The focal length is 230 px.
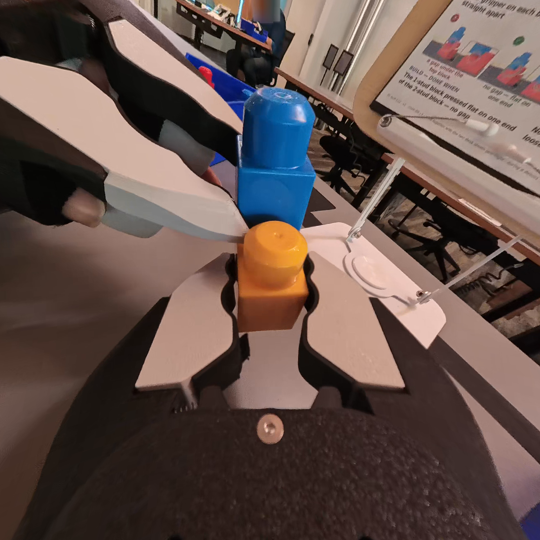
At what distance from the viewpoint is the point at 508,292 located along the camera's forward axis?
1919 millimetres

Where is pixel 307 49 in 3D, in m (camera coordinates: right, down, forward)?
(0.694, -4.098, 4.219)

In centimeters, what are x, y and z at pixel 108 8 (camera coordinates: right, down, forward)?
(-6.8, -11.1, 9.6)

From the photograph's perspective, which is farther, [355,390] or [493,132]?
[493,132]

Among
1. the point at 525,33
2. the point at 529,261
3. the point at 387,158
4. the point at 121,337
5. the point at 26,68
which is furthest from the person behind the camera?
the point at 387,158

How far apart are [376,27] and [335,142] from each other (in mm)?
3492

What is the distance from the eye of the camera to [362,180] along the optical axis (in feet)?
10.447

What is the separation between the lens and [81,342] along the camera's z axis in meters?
0.156

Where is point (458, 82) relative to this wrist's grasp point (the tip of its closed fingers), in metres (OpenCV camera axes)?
(0.183, -0.173, 0.075)

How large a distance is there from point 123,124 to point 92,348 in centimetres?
14.9

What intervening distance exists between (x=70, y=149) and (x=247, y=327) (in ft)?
0.312

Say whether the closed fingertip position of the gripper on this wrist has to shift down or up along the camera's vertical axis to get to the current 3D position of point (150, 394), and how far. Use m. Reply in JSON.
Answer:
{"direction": "down", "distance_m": 0.042}

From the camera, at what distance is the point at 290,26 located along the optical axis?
4324mm

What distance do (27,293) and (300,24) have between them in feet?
20.049

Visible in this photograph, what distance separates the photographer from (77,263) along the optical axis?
193 mm

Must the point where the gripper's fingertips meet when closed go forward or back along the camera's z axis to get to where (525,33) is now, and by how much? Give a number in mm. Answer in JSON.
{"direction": "forward", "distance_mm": 49}

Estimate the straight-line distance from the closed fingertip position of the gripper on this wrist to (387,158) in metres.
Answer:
1.595

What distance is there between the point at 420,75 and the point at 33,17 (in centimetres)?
31.1

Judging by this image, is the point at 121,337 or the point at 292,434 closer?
the point at 292,434

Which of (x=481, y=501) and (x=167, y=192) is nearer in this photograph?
(x=481, y=501)

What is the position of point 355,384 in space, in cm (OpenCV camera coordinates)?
(2.3, 3.1, 6.2)

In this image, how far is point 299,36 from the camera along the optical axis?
423.9 cm

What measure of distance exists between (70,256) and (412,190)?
1678 millimetres

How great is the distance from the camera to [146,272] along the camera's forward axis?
0.211m

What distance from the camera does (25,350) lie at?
0.469 ft

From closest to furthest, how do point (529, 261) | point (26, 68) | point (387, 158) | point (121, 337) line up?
point (26, 68)
point (121, 337)
point (529, 261)
point (387, 158)

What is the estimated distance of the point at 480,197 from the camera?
7.98 inches
